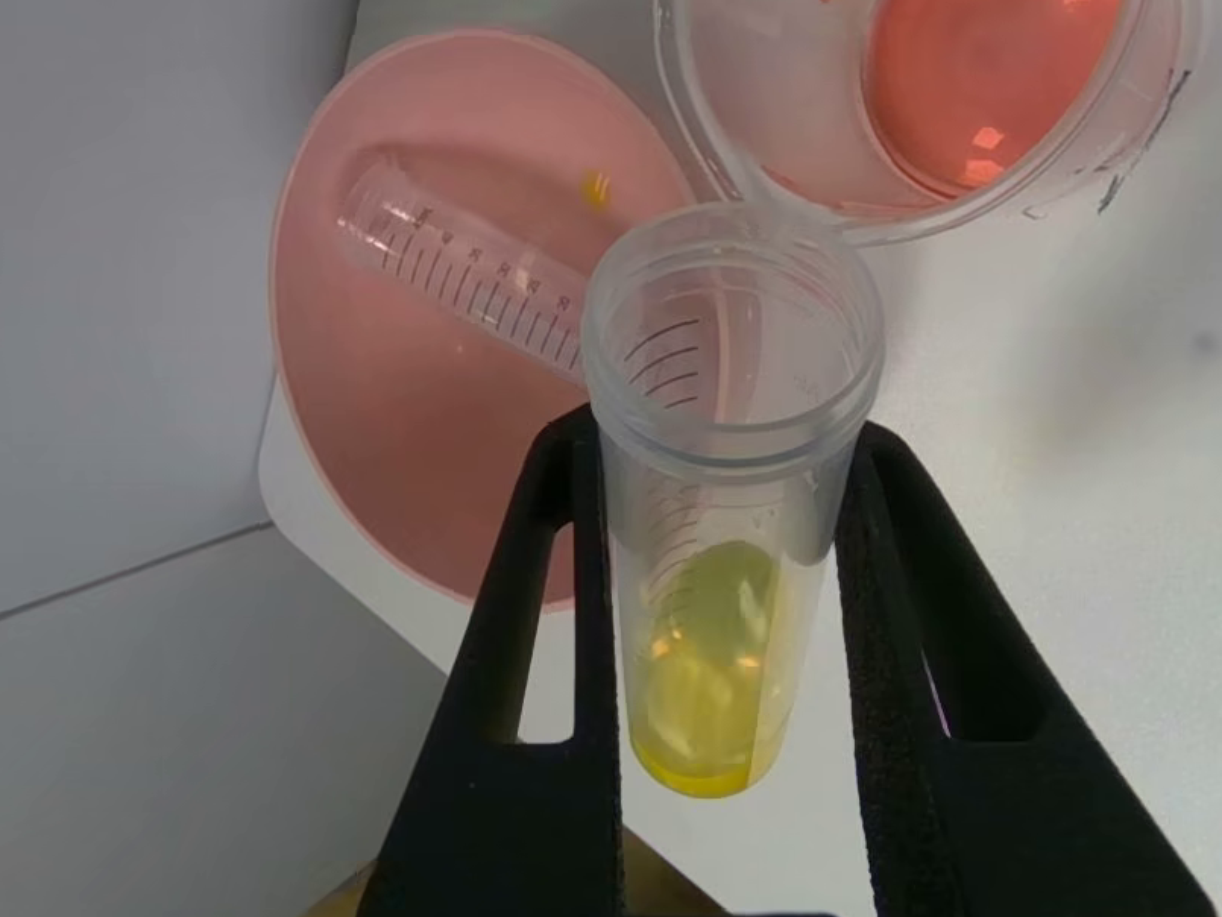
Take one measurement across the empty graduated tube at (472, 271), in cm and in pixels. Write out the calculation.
Real size ≈ 2.7 cm
Edge pixels: (449, 311), (497, 229)
Size in the image = √((497 − 449)² + (311 − 229)²) = 95 px
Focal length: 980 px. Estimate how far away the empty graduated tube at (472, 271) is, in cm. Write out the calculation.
Distance from the camera = focal length × real size ÷ size in the image = 980 × 2.7 ÷ 95 = 27.9 cm
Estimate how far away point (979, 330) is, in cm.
25.9
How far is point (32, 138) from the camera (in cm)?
27.7
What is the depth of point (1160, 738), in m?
0.262
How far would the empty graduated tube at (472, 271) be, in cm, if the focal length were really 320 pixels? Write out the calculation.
Distance from the camera = focal length × real size ÷ size in the image = 320 × 2.7 ÷ 95 = 9.1 cm
